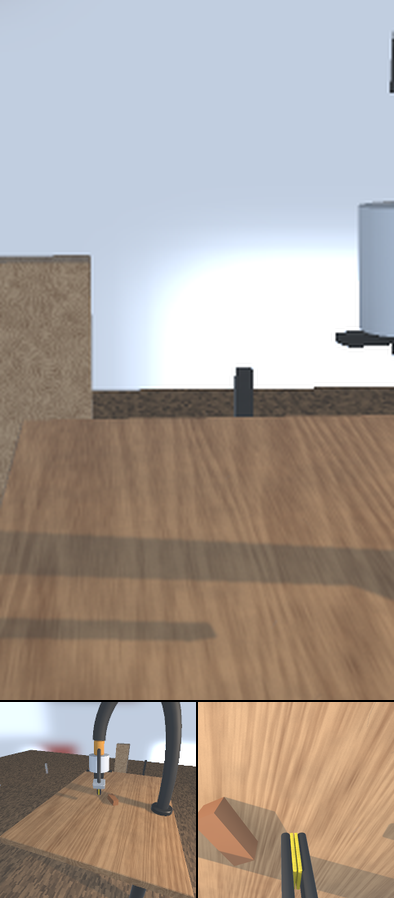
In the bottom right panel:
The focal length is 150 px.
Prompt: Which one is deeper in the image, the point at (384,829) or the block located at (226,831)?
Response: point at (384,829)

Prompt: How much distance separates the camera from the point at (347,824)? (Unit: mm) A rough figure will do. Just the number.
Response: 183

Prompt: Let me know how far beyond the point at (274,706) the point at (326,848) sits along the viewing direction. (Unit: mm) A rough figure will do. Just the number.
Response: 92

